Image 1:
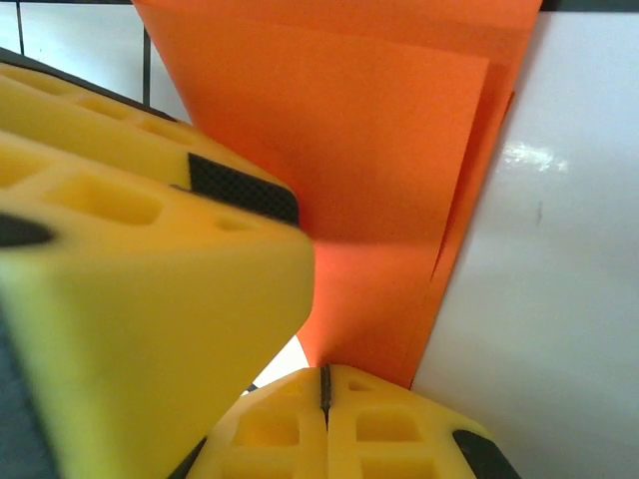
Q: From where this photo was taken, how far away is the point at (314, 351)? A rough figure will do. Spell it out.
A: Nine centimetres
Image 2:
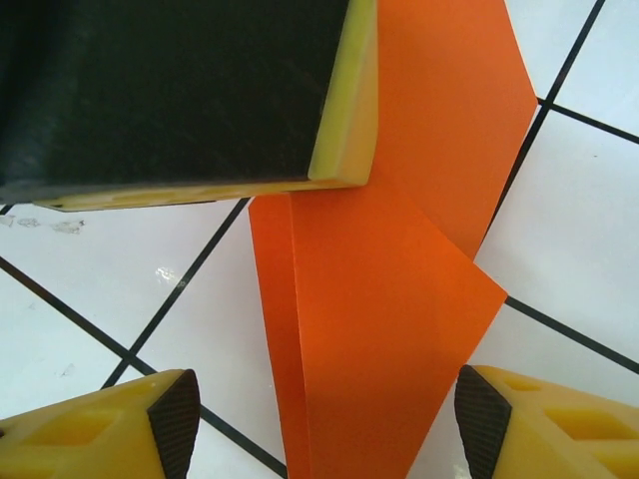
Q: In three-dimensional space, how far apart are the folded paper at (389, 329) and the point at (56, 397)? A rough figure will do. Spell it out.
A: Fourteen centimetres
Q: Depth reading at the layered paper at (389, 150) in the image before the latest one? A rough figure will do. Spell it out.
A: Seven centimetres
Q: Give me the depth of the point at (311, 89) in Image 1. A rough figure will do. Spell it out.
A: Seven centimetres
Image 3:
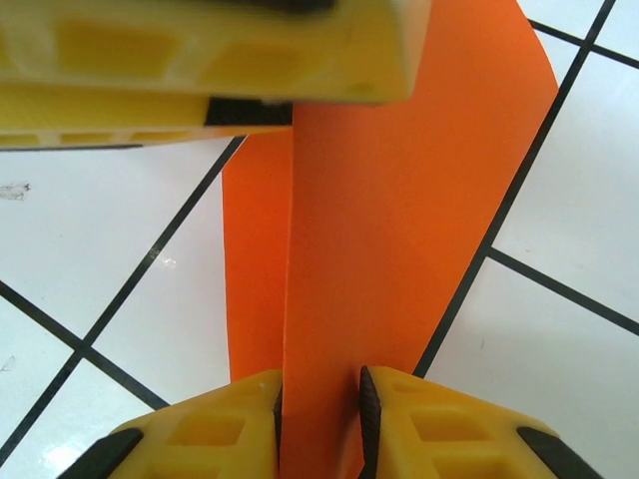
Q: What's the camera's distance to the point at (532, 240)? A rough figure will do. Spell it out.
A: Fourteen centimetres
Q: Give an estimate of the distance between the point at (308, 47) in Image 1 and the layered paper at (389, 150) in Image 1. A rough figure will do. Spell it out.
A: Two centimetres
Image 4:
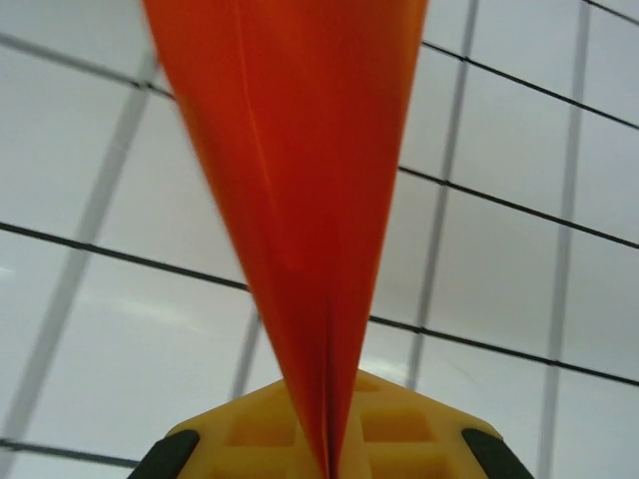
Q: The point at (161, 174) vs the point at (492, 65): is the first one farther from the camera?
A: No
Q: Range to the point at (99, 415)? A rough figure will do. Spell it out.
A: Twenty centimetres
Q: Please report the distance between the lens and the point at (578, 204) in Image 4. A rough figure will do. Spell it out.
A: Twenty-nine centimetres
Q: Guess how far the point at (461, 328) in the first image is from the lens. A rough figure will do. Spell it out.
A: Seven centimetres
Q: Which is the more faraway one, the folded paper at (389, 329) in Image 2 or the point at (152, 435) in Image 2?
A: The folded paper at (389, 329) in Image 2
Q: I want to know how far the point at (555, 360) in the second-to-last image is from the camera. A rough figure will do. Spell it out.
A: Twelve centimetres
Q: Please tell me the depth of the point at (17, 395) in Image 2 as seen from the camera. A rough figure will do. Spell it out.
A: Sixteen centimetres
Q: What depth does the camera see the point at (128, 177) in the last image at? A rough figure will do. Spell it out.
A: Twenty-two centimetres
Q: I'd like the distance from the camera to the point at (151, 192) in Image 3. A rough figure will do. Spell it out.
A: Fifteen centimetres
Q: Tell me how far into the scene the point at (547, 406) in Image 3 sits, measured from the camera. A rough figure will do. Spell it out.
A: Twelve centimetres
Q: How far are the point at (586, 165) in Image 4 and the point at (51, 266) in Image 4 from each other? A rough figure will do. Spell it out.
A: Thirty-seven centimetres
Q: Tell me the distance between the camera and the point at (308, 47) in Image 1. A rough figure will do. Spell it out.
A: Seven centimetres
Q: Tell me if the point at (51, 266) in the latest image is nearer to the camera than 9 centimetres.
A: No
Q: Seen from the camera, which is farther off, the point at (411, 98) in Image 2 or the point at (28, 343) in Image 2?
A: The point at (28, 343) in Image 2
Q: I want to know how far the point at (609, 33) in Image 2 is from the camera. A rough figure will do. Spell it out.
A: Twenty centimetres
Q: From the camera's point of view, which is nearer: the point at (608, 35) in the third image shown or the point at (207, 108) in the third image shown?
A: The point at (207, 108) in the third image shown
